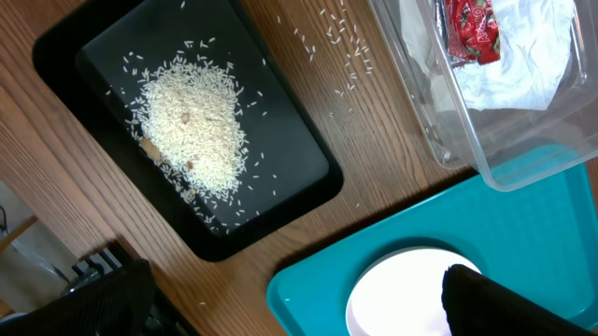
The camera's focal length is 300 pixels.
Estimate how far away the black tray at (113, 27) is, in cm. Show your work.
Real span ≈ 18.6 cm
Edges: (114, 159), (271, 61)
Span in the image = √((271 - 114)² + (159 - 61)²) = 185 px
Distance = focal length · real span / span in the image = 300 · 18.6 / 185 = 30.2 cm
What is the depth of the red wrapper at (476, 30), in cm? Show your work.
Real span ≈ 4.5 cm
Edges: (448, 33), (498, 29)
Span in the image = √((498 - 448)² + (33 - 29)²) = 50 px
Distance = focal length · real span / span in the image = 300 · 4.5 / 50 = 27.0 cm
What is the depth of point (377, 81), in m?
0.323
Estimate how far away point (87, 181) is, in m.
0.343
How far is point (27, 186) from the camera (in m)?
0.341
